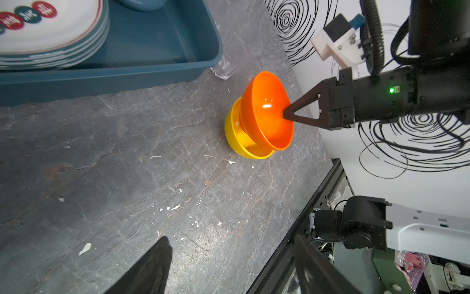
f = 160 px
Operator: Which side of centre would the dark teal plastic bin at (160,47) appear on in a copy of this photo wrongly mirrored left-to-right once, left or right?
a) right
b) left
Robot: a) right
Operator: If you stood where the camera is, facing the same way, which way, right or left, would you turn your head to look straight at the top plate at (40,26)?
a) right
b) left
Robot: b) left
